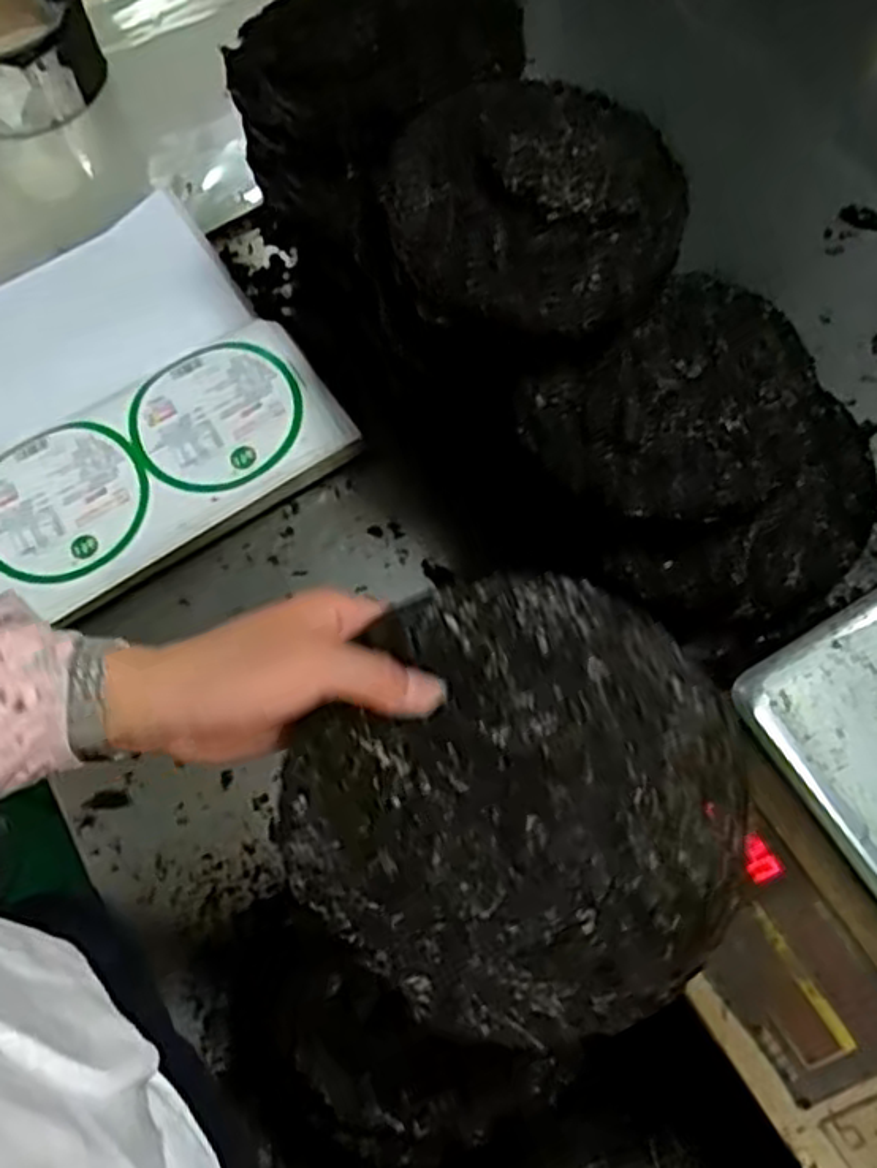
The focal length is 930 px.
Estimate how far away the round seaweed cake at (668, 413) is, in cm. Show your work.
Edges: (559, 483), (793, 327)
Real size ≈ 19.3 cm
Size in pixels = √((793 − 559)² + (483 − 327)²) = 281 px
Distance = focal length × real size ÷ size in pixels = 930 × 19.3 ÷ 281 = 63.9 cm
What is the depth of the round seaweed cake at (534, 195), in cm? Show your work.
Edges: (381, 202), (687, 202)
Real size ≈ 21.1 cm
Size in pixels = 687 − 381 = 306 px
Distance = focal length × real size ÷ size in pixels = 930 × 21.1 ÷ 306 = 64.1 cm
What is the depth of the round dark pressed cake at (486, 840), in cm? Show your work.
Edges: (522, 575), (522, 1048)
Real size ≈ 21.0 cm
Size in pixels = 1048 − 575 = 473 px
Distance = focal length × real size ÷ size in pixels = 930 × 21.0 ÷ 473 = 41.3 cm
